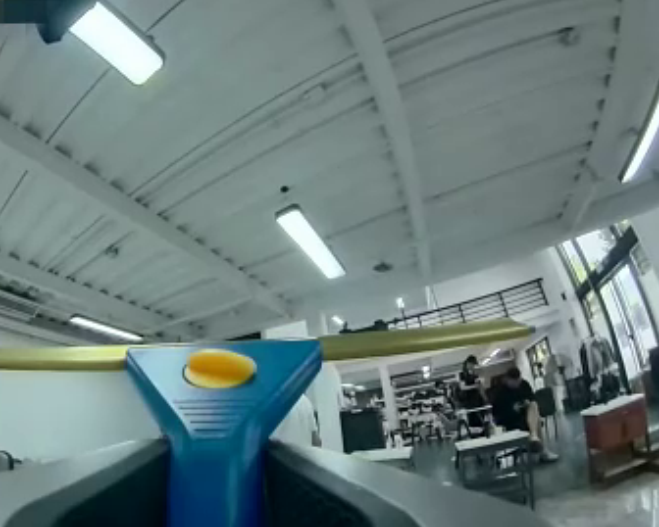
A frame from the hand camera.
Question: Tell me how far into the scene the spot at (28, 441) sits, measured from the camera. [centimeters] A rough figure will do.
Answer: 216 cm

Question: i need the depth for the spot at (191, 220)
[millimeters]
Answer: 2341 mm

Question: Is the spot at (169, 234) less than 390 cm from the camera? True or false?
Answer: true

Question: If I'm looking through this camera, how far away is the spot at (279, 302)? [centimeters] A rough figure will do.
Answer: 402 cm

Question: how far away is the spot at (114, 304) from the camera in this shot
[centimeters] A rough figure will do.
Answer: 312 cm

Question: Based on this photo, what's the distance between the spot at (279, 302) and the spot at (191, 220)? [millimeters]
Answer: 1983 mm

